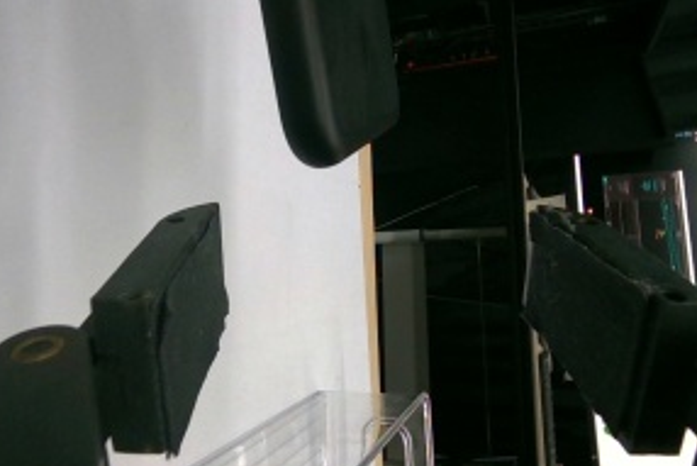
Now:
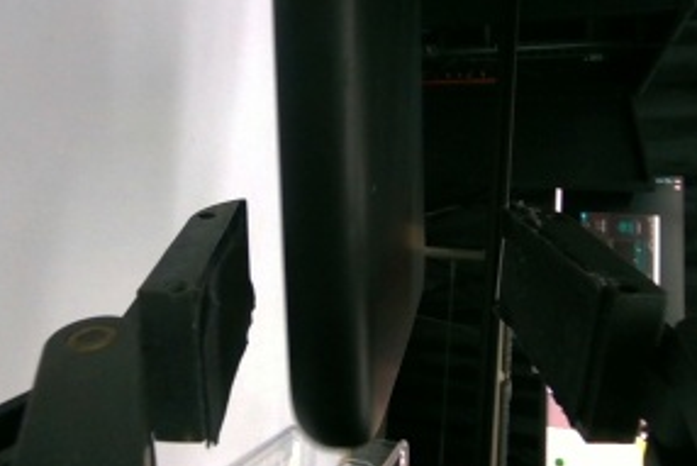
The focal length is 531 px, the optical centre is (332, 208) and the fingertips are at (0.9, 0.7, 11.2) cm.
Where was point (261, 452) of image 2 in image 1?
[290, 413]
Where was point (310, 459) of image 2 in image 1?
[341, 419]
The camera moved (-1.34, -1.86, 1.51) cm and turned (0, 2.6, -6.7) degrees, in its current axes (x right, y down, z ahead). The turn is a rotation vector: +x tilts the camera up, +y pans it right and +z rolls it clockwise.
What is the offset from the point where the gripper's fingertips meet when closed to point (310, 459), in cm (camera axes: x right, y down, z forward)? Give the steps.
In image 1: (341, 419)
Lens distortion: small
Corrected for the turn = (341, 419) rotated by (0, -2.6, 6.7) degrees = (292, 417)
Disparity in y = 417 − 459 = -42 px
Pixels from centre = 417 − 208 = 209 px
Depth = (focal length × move down − pixels from centre × move ahead) / disparity = (531 × (-1.86) − 209 × 1.51) / (-42) = (-987.66 − 315.59) / (-42) = -1303.25 / (-42) = 31.0 cm
Right of the camera = (x − centre x) × depth / focal length = (310 − 332) × 31.0 / 531 = -1.3 cm
Down from the camera = (y − centre y) × depth / focal length = (459 − 208) × 31.0 / 531 = 14.7 cm
From the fingertips = (right, down, depth) − fingertips = (-1.3, 14.7, 31.0) − (0.9, 0.7, 11.2) = (-2.2, 14.0, 19.8) cm
Would closing now pinch that exact spot? no
